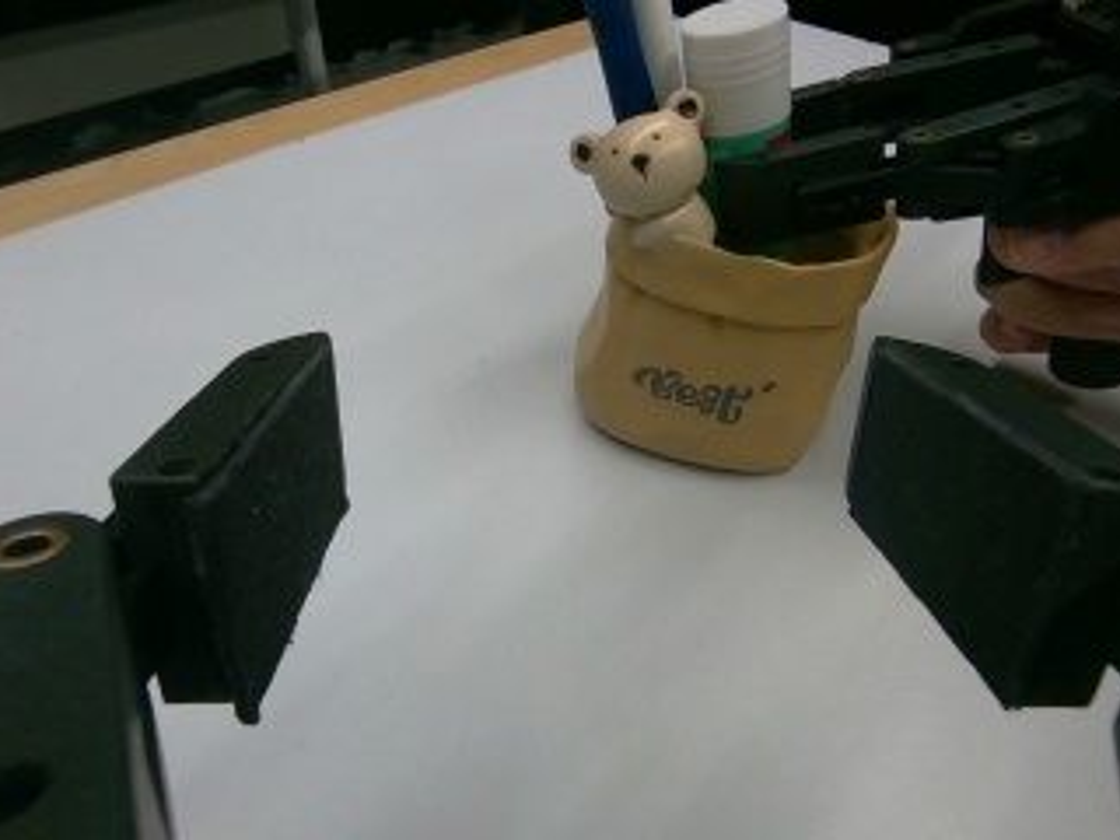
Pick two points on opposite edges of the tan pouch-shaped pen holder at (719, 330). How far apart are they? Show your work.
Physical size ≈ 7.1 cm
Edges: (604, 286), (847, 355)
Size in the image = √((847 − 604)² + (355 − 286)²) = 253 px
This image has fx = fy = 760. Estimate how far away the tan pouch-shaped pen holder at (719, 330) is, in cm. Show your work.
Depth = focal length × physical size ÷ size in the image = 760 × 7.1 ÷ 253 = 21.3 cm
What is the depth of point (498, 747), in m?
0.176
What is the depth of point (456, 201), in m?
0.368
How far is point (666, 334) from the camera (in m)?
0.210
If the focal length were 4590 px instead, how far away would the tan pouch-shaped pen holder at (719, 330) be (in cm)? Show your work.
Depth = focal length × physical size ÷ size in the image = 4590 × 7.1 ÷ 253 = 128.8 cm
